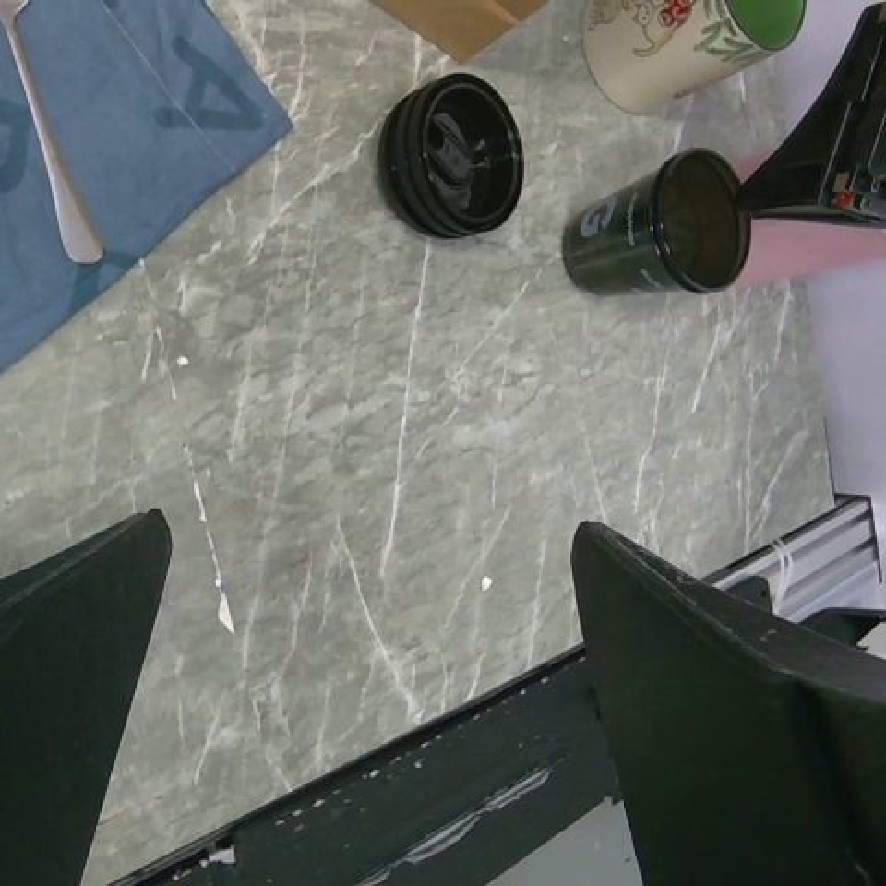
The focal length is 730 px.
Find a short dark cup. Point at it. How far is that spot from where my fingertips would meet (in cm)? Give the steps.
Where the fingertips would meet: pixel (367, 533), depth ≈ 14.9 cm
Short dark cup: pixel (449, 146), depth ≈ 43.0 cm
Forward = object depth - fingertip depth = 43.0 - 14.9 = 28.1 cm
Right of the fingertips ≈ 3.8 cm
Down from the fingertips ≈ -19.7 cm
Total distance = √(forward² + right² + down²) = √(28.1² + 3.8² + (-19.7)²) = 34.5 cm
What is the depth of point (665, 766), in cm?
9.7
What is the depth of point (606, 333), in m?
0.54
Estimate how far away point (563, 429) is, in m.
0.52
